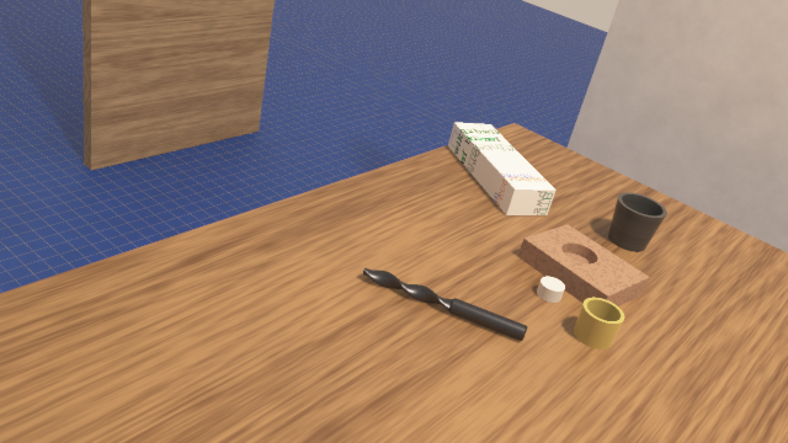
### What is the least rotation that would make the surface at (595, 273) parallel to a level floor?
0°

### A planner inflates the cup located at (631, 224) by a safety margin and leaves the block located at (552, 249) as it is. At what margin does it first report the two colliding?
5.2 cm

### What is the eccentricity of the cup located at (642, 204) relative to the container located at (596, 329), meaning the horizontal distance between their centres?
19.1 cm

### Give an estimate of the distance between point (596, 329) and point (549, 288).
6.2 cm

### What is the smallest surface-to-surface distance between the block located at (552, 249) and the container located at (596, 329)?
1.8 cm

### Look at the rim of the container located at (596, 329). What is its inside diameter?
2.8 cm

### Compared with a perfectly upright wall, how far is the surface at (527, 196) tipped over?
1°

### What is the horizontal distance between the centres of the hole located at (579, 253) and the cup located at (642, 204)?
10.9 cm

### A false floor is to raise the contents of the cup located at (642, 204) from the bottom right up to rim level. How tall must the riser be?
4.1 cm

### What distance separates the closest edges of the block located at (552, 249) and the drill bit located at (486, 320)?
8.7 cm

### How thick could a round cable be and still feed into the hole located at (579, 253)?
3.4 cm

